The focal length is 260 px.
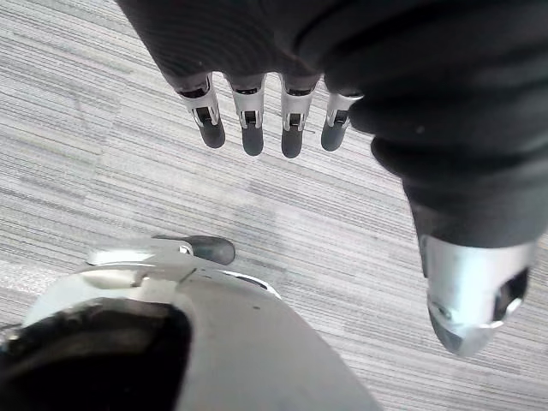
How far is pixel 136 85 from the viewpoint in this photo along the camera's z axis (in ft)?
1.724

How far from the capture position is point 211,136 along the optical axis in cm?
16.5

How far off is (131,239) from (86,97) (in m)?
0.295

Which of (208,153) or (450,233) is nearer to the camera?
(450,233)

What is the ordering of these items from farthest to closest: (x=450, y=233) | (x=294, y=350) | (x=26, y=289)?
(x=26, y=289)
(x=294, y=350)
(x=450, y=233)

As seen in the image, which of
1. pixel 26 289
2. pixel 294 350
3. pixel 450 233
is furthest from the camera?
pixel 26 289

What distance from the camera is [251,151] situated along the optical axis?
0.632 ft

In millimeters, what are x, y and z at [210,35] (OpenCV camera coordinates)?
(-18, -46, 67)

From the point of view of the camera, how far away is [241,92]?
4.75 inches

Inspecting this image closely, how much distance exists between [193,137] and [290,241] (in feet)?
0.998

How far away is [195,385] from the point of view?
0.064 m

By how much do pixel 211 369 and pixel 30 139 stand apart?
26.22 inches

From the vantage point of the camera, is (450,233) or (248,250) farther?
(248,250)

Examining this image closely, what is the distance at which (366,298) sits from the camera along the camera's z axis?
607mm

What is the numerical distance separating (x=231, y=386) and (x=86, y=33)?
2.315 feet

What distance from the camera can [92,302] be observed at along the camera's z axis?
105mm

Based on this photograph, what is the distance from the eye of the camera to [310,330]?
11.8 cm

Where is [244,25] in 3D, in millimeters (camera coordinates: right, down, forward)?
(-9, -45, 63)

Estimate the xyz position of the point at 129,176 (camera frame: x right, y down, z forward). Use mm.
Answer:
(-309, -75, 530)

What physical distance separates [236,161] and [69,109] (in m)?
0.338

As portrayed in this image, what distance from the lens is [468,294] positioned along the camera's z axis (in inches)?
2.68

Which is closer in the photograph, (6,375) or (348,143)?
(6,375)
